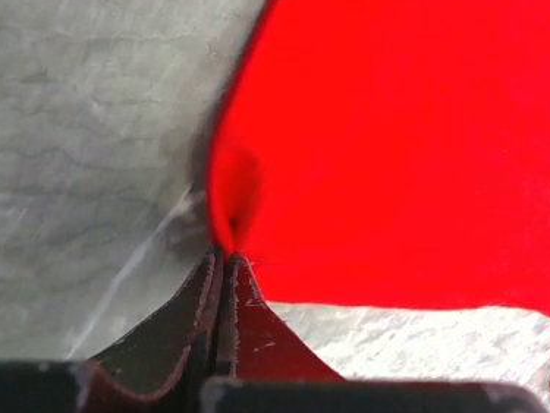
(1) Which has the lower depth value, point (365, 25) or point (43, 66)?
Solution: Point (43, 66)
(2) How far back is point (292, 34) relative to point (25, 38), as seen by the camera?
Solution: Approx. 1.3 inches
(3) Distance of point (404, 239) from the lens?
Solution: Approx. 8.1 inches
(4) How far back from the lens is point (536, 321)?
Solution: Approx. 12.4 inches
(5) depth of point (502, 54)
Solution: Approx. 7.4 inches
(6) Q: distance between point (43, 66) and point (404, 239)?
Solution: Approx. 5.4 inches
